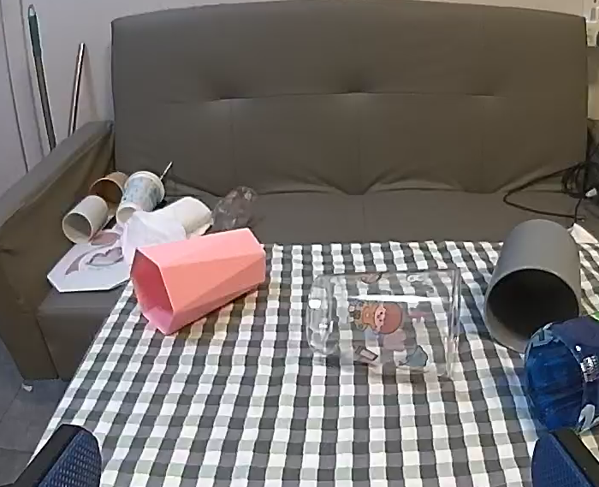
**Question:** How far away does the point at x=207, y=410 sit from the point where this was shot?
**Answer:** About 315 mm.

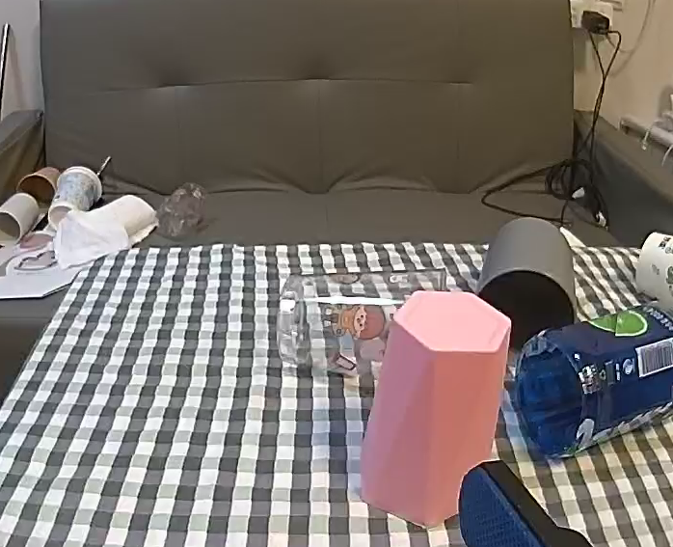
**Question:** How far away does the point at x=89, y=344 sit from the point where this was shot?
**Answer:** About 374 mm.

